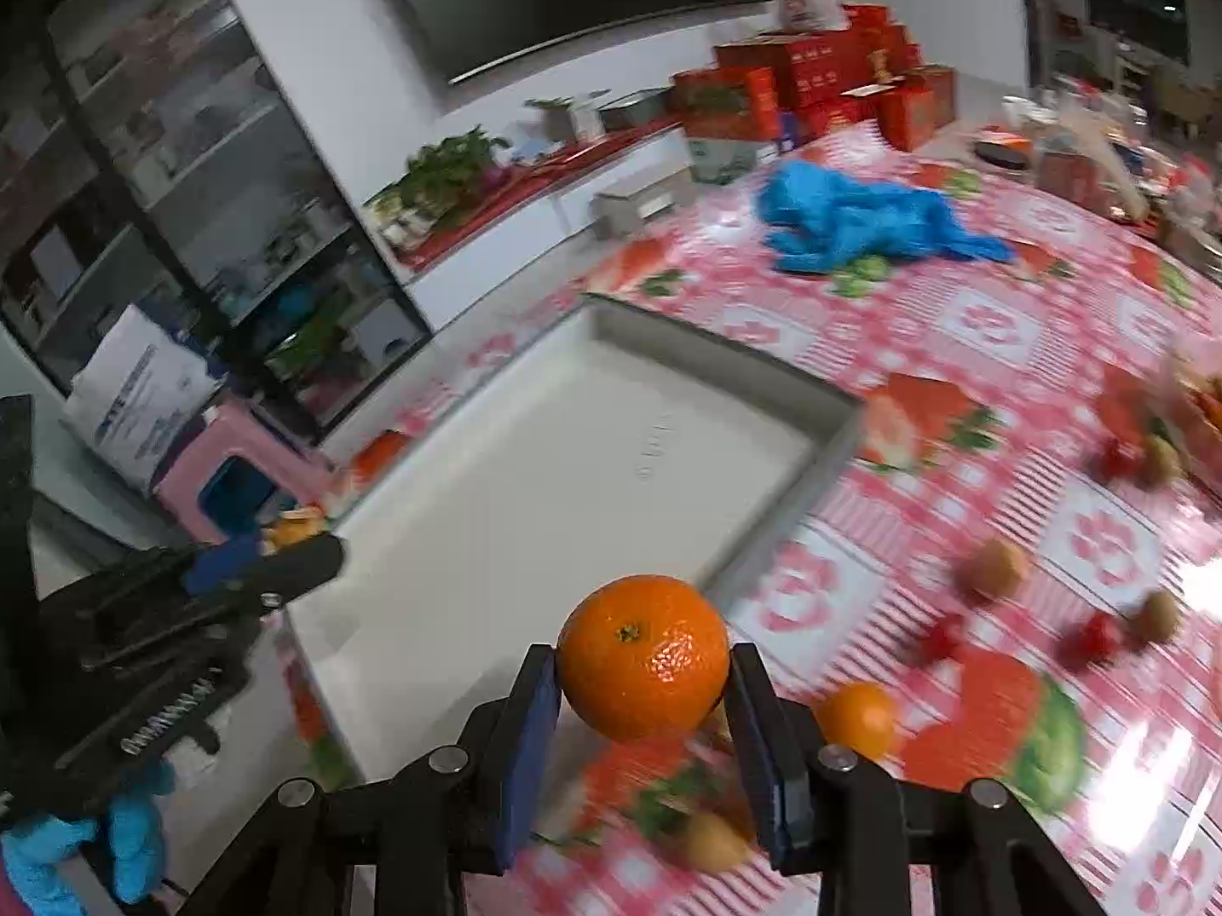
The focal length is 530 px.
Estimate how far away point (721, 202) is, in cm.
38.6
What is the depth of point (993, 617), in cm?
19.2
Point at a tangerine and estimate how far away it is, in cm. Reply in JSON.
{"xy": [645, 644], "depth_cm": 10.2}
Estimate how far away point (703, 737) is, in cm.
20.5
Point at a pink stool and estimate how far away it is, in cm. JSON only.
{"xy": [233, 433], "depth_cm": 86.5}
